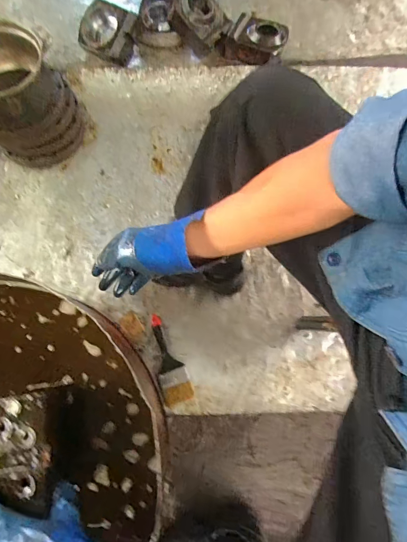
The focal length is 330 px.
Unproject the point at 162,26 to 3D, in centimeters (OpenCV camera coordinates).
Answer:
(-15.3, -91.0, 114.3)

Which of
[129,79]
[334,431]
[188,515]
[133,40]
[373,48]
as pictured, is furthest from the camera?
[373,48]

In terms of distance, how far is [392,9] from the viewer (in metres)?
1.382

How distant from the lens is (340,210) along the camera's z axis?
1.180 feet

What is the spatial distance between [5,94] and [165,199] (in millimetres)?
476

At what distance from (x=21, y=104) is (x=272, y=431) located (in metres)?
0.987

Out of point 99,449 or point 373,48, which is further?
point 373,48

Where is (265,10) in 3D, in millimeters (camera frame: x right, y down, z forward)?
(302, -1280, 1538)

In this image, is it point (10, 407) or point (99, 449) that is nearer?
point (10, 407)

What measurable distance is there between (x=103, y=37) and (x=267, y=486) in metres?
1.452

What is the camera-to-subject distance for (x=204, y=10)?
3.658 feet

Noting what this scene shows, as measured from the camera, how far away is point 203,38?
113.2cm

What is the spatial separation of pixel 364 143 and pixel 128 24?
3.892 feet

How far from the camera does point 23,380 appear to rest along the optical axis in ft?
1.631

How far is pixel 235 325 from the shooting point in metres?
0.861

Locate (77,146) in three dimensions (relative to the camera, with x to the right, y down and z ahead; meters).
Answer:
(-0.395, -0.391, 0.974)

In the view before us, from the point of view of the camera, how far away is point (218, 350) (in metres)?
0.830

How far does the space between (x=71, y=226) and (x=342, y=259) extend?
73.2 centimetres

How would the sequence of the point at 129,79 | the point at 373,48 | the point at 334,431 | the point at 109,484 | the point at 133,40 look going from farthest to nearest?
the point at 373,48 > the point at 133,40 > the point at 129,79 > the point at 334,431 > the point at 109,484

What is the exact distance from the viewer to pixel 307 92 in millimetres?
438

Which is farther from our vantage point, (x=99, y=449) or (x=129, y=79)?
(x=129, y=79)

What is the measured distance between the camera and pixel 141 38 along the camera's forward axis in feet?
3.671

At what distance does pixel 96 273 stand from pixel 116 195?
0.473m
